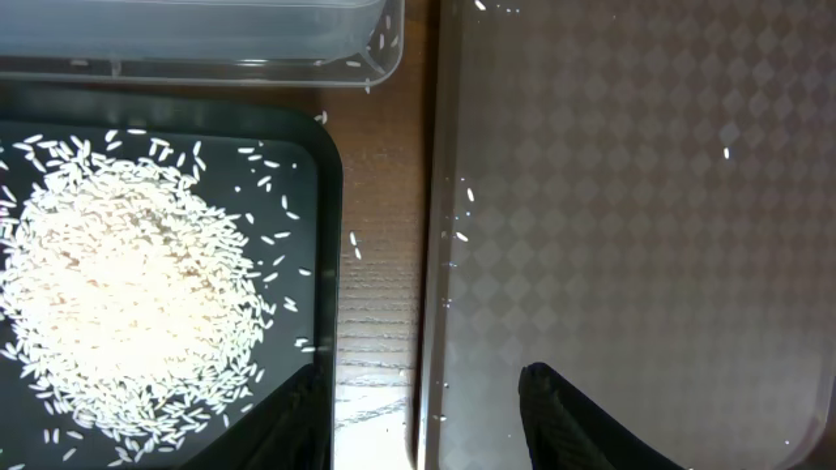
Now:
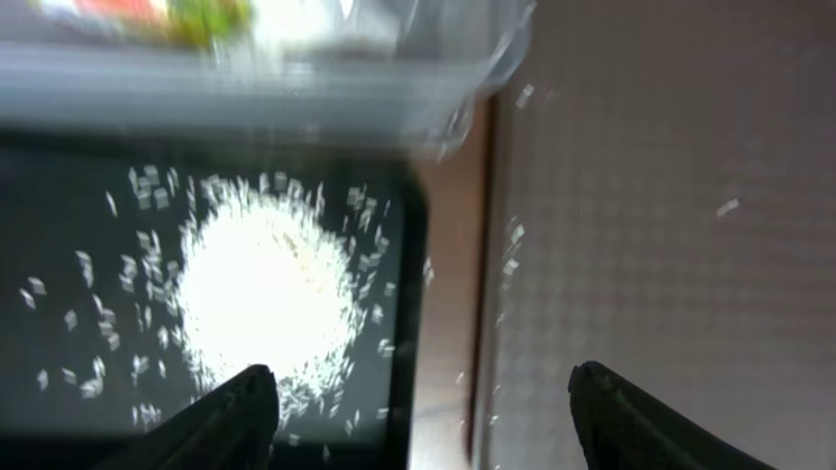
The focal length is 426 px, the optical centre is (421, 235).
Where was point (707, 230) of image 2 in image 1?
[695, 184]
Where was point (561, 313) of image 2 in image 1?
[521, 293]
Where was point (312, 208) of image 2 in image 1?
[188, 175]
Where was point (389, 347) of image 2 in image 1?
[309, 348]
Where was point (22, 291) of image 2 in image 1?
out of view
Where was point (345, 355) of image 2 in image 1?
[251, 362]
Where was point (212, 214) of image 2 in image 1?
[38, 188]
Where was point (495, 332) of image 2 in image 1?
[442, 320]
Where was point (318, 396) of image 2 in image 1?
[219, 413]
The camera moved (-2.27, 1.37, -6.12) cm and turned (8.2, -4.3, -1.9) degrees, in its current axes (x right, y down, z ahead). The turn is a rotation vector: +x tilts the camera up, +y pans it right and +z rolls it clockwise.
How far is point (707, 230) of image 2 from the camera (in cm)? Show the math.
Same point in image 1: (695, 184)
Lens distortion: small
With the camera's turn undone = (695, 184) rotated by (-8.2, 4.3, 1.9) degrees = (741, 254)
Disparity in x = 741 - 707 = 34 px
Pixels from centre = 741 - 421 = 320 px
Depth = (focal length * move right - pixels from centre * move ahead) / disparity = (426 * (-2.27) - 320 * (-6.12)) / 34 = (-967.02 - (-1958.4)) / 34 = 991.38 / 34 = 29.2 cm
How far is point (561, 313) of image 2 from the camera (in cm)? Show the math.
Same point in image 1: (521, 293)
Lens distortion: small
With the camera's turn undone = (521, 293) rotated by (-8.2, 4.3, 1.9) degrees = (556, 363)
Disparity in y = 363 - 313 = 50 px
Pixels from centre = 363 - 235 = 128 px
Depth = (focal length * move down - pixels from centre * move ahead) / disparity = (426 * 1.37 - 128 * (-6.12)) / 50 = (583.62 - (-783.36)) / 50 = 1366.98 / 50 = 27.3 cm
